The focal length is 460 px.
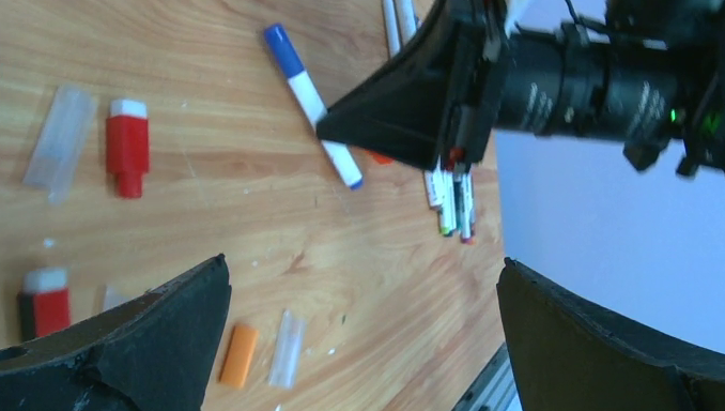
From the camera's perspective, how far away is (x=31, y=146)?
0.553 feet

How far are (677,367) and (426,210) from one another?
40.7 cm

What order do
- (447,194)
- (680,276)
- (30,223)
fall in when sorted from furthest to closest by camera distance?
(680,276) > (447,194) > (30,223)

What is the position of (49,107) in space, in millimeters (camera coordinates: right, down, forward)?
(-118, -37, 175)

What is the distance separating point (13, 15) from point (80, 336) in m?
0.14

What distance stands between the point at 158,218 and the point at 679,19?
0.27m

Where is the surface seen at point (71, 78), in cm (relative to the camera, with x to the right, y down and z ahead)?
(-11.4, -5.0, 18.2)

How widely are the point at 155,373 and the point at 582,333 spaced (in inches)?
3.47

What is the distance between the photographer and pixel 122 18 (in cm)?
20.3

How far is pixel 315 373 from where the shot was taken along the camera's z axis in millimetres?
301

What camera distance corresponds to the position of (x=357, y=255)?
13.97 inches

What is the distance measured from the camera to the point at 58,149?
0.560 feet

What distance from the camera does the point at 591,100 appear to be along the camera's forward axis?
9.70 inches

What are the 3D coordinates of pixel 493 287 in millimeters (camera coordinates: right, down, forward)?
(189, 118, 662)

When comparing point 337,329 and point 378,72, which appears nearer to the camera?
point 378,72

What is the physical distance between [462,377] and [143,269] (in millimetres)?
428

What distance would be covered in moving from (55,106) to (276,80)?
0.14 metres

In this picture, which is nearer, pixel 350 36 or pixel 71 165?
pixel 71 165

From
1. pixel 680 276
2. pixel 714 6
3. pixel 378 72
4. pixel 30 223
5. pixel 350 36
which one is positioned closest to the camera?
pixel 30 223

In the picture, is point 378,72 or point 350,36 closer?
point 378,72

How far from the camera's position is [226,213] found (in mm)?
246

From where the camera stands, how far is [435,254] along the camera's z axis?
0.49m

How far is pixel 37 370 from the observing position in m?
0.06
